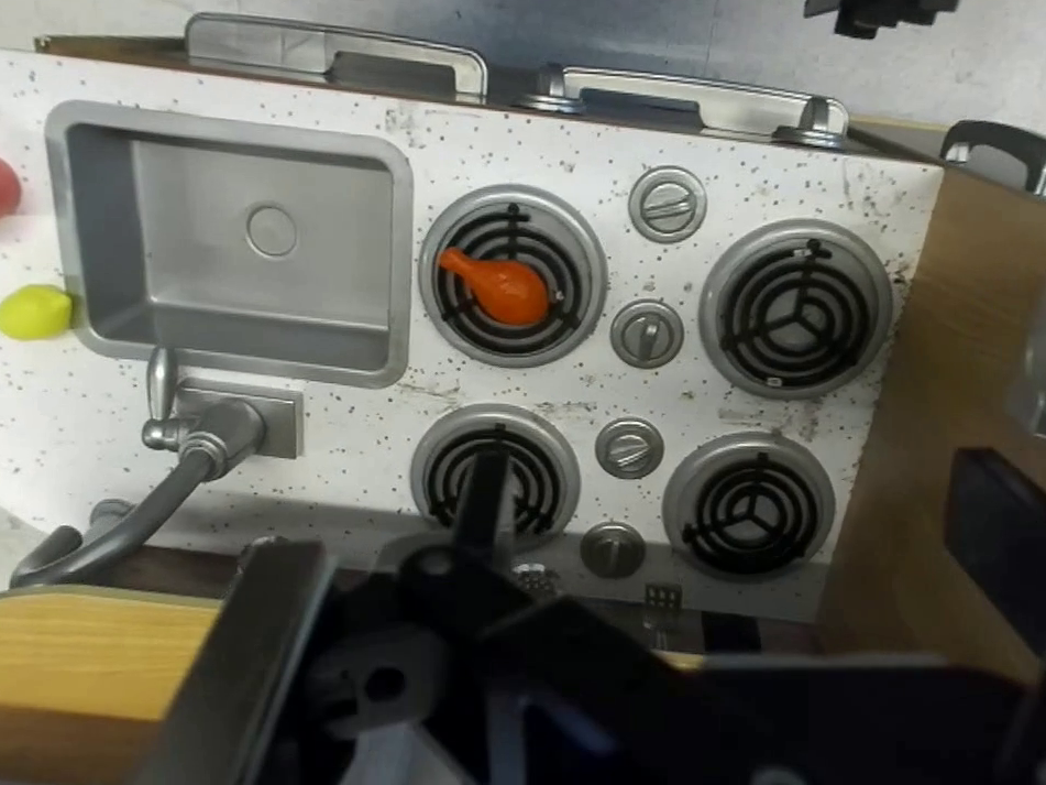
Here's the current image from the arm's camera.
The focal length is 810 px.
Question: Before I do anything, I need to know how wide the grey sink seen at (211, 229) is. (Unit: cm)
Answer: 24.8 cm

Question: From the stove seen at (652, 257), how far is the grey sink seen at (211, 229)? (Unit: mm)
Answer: 354 mm

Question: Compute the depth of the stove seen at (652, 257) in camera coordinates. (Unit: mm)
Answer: 564 mm

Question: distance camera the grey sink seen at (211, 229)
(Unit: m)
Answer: 0.639 m

